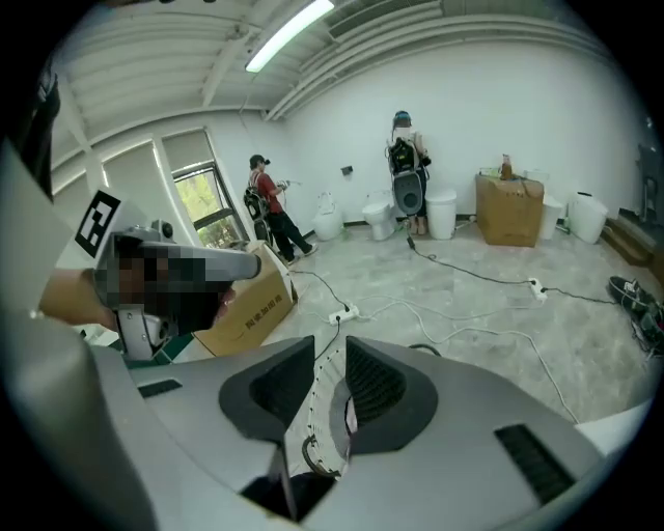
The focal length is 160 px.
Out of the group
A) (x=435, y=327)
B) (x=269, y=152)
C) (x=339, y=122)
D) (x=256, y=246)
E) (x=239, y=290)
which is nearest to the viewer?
(x=435, y=327)

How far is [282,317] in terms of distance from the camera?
130.1cm

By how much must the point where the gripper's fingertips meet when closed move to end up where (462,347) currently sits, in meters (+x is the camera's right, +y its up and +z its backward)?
(0.717, -0.408, -0.540)

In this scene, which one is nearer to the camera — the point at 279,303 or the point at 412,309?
the point at 412,309

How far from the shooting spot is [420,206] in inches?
62.34

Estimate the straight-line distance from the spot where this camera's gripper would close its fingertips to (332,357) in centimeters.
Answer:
42.8

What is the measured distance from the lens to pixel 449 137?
1.398 meters

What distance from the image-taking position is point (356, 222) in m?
2.969

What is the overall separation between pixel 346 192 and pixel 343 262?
155.7 centimetres

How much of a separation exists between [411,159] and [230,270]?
6.477 feet

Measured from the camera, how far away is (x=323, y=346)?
37.71 inches

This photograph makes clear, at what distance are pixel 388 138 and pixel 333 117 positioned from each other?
1010 millimetres

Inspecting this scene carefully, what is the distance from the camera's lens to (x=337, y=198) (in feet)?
9.507

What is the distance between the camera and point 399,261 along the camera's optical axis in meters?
1.536

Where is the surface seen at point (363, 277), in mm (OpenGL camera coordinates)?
(314, -138, -1507)

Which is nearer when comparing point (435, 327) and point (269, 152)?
point (435, 327)

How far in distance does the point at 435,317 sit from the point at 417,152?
1695mm

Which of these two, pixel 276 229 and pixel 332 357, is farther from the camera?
pixel 276 229

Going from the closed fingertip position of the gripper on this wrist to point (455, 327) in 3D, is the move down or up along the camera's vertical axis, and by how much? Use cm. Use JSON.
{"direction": "down", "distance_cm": 33.2}

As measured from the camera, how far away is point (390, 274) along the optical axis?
55.56 inches

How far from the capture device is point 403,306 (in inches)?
41.36

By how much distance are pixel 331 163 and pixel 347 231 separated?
1289 millimetres

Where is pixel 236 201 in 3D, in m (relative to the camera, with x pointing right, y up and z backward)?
(-1.542, 0.998, -2.224)

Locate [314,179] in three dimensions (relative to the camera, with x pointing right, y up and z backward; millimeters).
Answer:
(-331, 1673, -2928)

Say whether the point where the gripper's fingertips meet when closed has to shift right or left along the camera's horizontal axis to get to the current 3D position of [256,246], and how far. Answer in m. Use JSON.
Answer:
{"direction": "left", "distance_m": 0.561}

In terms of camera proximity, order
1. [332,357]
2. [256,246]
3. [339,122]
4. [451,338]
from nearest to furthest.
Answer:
[332,357] < [451,338] < [256,246] < [339,122]

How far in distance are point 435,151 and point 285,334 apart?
272.8 cm
